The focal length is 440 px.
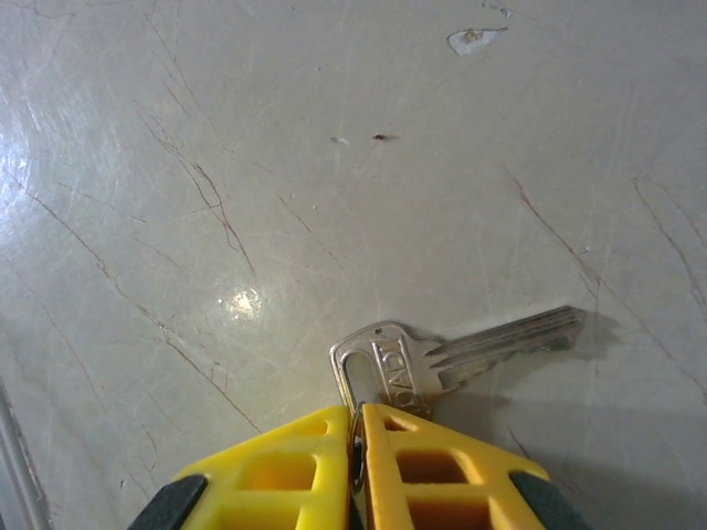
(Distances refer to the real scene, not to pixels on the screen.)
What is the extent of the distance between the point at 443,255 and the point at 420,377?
0.088 feet

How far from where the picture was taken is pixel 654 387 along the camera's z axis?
0.268 ft

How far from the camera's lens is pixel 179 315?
11.3 centimetres

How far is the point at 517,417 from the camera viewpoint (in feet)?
0.292

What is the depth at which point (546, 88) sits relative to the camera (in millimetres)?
88

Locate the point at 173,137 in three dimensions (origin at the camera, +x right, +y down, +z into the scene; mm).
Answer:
(-46, -34, 115)

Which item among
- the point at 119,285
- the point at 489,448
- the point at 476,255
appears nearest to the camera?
the point at 489,448

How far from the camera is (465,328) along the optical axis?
0.092 meters

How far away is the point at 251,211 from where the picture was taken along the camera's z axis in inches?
4.24

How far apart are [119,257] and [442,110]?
0.305 ft

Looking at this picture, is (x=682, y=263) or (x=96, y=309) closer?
(x=682, y=263)

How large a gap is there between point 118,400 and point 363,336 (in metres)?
0.073

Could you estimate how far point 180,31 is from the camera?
115 mm

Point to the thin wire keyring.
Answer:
(356, 436)

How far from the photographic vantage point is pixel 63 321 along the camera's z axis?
0.125 meters

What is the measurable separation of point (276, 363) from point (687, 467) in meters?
0.085

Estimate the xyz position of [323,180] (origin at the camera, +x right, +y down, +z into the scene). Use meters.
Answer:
(-0.006, -0.020, 0.102)

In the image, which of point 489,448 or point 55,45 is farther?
point 55,45
